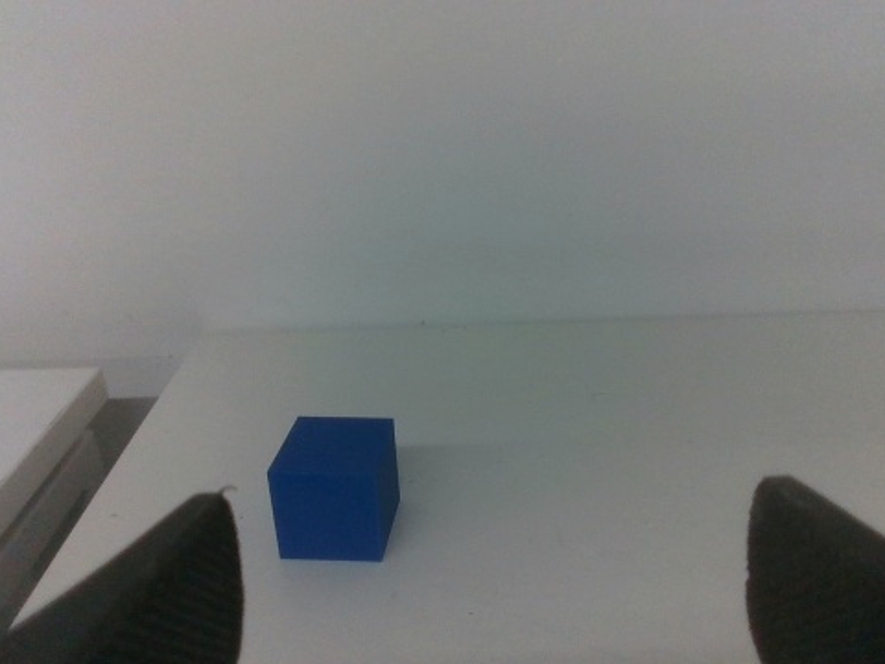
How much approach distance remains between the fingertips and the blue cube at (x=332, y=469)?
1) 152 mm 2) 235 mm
2
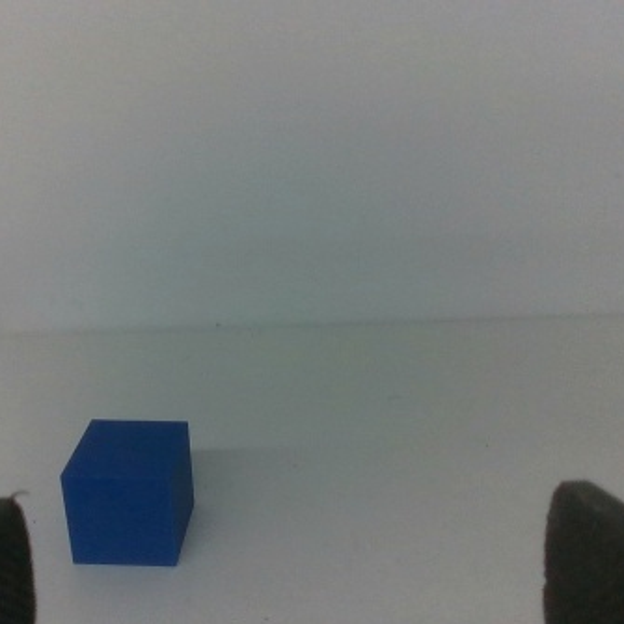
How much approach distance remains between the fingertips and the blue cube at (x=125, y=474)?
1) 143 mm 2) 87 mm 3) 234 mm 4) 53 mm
3
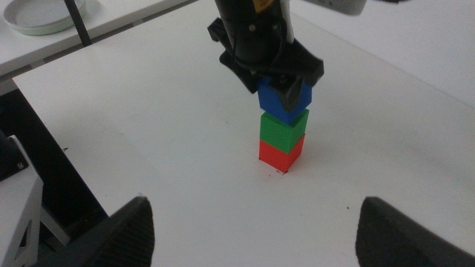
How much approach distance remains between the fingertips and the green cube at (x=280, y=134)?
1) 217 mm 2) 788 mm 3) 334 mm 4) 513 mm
3
